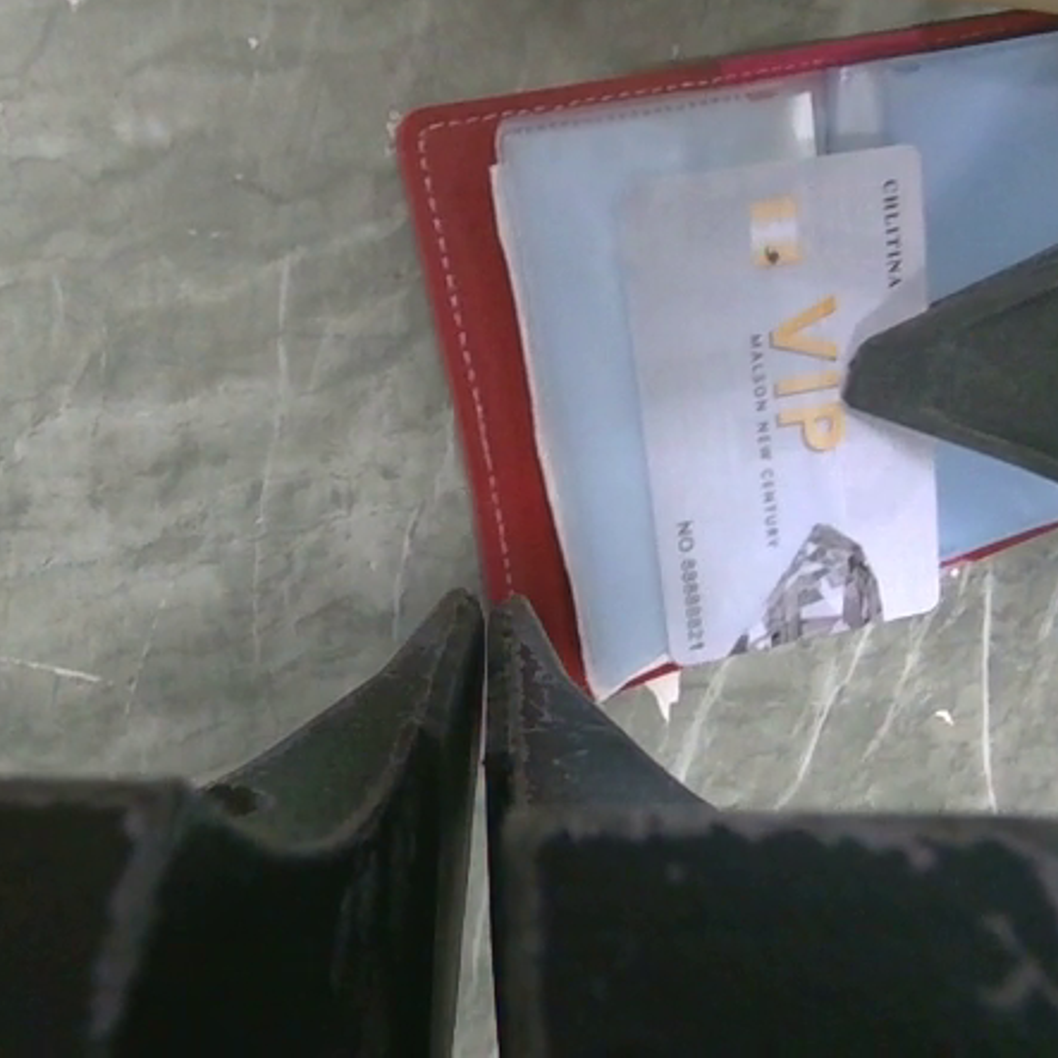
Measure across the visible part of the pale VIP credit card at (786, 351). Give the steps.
True size: about 8.4 cm
Opposite edges: (764, 165), (821, 634)
Size in pixels = sqrt((821 - 764)^2 + (634 - 165)^2) = 472 px
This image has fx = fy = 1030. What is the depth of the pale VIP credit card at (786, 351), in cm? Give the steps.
Depth = focal length * true size / size in pixels = 1030 * 8.4 / 472 = 18.3 cm
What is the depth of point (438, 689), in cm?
10.4
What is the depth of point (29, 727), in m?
0.15
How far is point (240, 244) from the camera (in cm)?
15.3
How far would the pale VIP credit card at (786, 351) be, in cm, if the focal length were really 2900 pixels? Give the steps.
Depth = focal length * true size / size in pixels = 2900 * 8.4 / 472 = 51.6 cm
